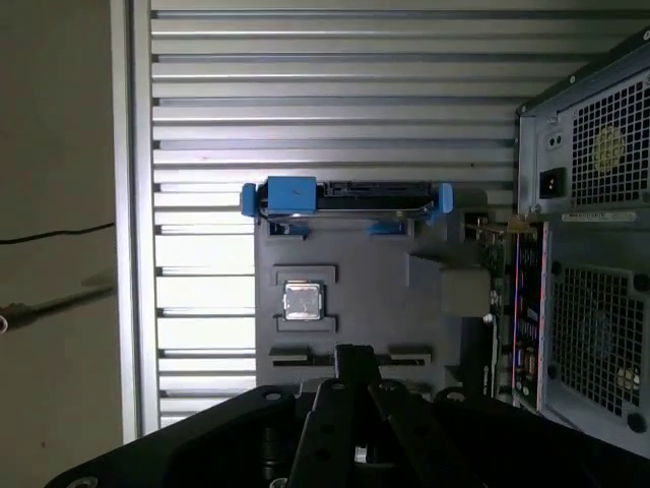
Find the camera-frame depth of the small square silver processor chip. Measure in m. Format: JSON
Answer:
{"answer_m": 0.360}
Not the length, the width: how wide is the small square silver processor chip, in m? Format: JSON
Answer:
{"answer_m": 0.035}
